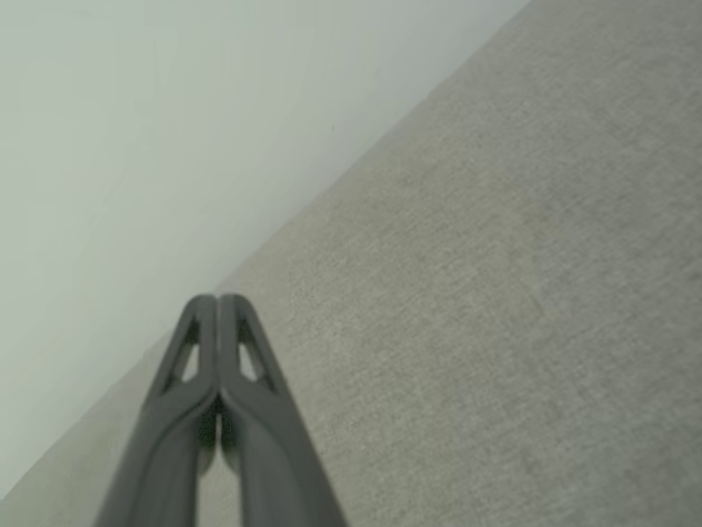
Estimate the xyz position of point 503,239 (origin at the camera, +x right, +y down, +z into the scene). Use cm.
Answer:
(6.7, -1.1, 27.1)

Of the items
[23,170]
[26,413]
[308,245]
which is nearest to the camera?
[308,245]

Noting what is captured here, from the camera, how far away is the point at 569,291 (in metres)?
0.233

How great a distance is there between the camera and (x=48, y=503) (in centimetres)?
50.5

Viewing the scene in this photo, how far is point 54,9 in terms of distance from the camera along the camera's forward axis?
0.487m

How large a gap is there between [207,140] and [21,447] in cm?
65.4

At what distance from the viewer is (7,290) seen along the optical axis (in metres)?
0.648

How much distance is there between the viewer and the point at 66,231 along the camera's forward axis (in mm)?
617

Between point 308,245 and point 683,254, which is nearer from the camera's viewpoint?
point 683,254

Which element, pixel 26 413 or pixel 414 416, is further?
pixel 26 413

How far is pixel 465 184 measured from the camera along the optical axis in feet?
1.031

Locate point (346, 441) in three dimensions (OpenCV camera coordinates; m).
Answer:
(-0.003, 0.084, 0.261)

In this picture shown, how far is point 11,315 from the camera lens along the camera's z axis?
671mm

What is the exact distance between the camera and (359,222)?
1.215 ft

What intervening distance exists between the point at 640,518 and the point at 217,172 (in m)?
0.529

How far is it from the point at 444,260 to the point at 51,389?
0.716 m

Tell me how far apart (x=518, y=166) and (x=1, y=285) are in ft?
2.132

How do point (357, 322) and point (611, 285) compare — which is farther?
point (357, 322)

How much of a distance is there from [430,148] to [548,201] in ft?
0.383

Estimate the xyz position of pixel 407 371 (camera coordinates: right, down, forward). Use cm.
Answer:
(2.4, 5.0, 26.2)

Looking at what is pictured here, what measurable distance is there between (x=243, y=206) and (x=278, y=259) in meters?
0.235

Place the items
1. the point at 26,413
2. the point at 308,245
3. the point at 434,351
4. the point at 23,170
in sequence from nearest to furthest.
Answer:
the point at 434,351
the point at 308,245
the point at 23,170
the point at 26,413

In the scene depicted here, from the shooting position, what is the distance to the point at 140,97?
550 mm
